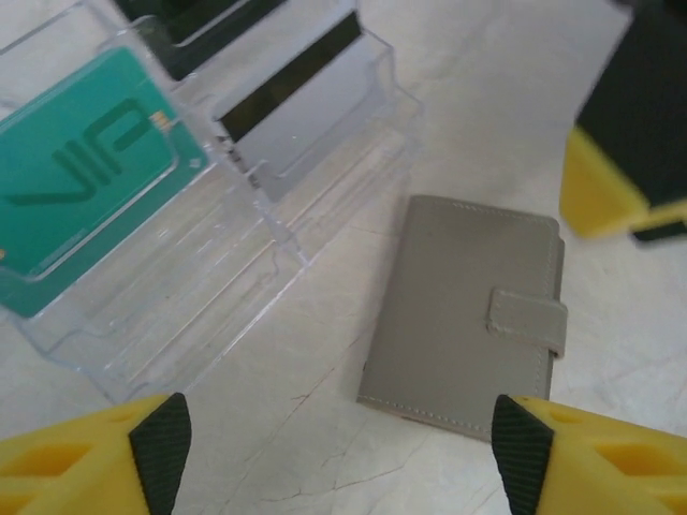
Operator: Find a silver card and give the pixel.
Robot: 307,101
